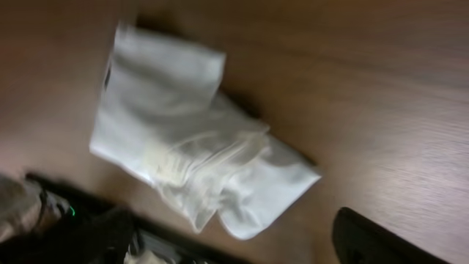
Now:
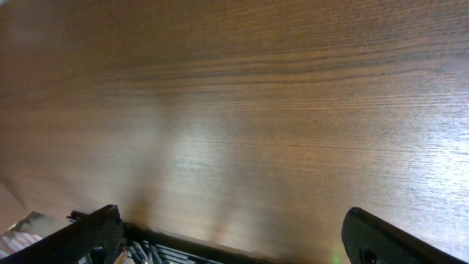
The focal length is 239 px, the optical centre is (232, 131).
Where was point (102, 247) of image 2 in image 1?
on the gripper
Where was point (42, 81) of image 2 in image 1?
out of view
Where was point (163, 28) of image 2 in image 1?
out of view
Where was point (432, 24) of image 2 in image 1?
out of view
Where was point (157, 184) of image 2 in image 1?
hidden
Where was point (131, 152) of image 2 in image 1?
hidden
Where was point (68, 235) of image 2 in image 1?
on the gripper
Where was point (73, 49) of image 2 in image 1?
out of view
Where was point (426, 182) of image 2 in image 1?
out of view
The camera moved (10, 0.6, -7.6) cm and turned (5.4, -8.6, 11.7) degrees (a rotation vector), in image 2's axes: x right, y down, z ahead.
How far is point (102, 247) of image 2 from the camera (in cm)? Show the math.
In image 1: it moves with the camera, so can't triangulate
Estimated depth: about 8.1 cm
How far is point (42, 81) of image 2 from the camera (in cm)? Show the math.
In image 1: out of view, so can't triangulate
Estimated depth: about 39.4 cm
